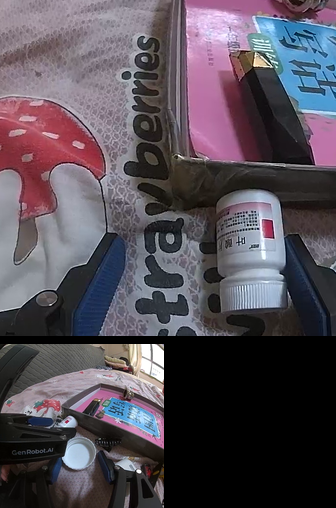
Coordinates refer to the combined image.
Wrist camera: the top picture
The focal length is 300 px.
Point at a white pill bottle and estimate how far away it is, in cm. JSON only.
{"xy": [249, 255], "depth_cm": 10.0}
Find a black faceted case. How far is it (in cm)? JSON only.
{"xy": [273, 115], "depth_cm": 13.3}
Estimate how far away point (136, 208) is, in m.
0.117
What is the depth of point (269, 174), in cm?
11.0
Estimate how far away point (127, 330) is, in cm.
9.4
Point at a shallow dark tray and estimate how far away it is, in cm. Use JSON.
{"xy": [307, 178], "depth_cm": 11.4}
